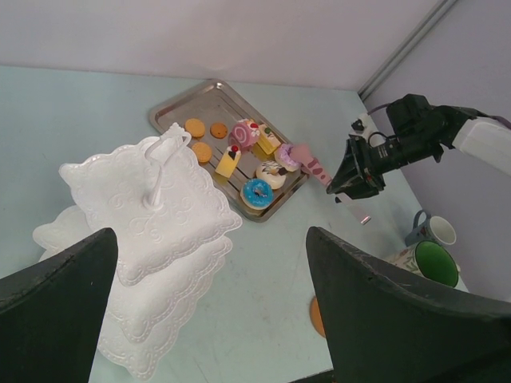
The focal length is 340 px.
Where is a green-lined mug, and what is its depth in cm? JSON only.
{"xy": [424, 258], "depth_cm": 67.9}
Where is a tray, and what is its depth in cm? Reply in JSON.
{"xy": [210, 103], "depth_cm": 84.9}
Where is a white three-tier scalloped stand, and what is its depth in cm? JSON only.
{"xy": [144, 191], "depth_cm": 37.3}
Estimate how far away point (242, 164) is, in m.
0.782
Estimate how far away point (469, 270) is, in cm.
85.6
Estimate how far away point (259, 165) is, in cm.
79.5
